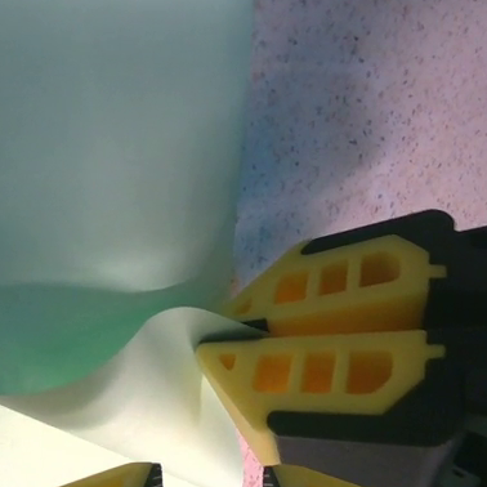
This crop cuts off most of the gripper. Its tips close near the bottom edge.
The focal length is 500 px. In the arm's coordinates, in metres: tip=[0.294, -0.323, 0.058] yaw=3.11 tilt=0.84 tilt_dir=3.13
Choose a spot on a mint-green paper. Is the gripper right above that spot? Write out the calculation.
Mint-green paper: pixel (21, 160)
Where the gripper would land: (83, 394)
Gap right in the image ≈ -0.004 m
Gap up in the image ≈ 0.055 m
Image right, in the arm's axes = (cos(yaw), sin(yaw)) = (cos(3.11), sin(3.11)) = (-1.000, 0.032)
Image up, in the arm's axes = (-sin(yaw), cos(yaw)) = (-0.032, -1.000)
Move = gap right × image right + gap up × image up = -0.004 × (-1.000, 0.032) + 0.055 × (-0.032, -1.000) = (0.002, -0.055) m
Target = tip + move = (0.294, -0.323) + (0.002, -0.055) = (0.296, -0.378) m
Length of the move = √(0.002² + (-0.055)²) = 0.055 m
Lined up (within 0.02 m)? 0.055 ≥ 0.02, so no
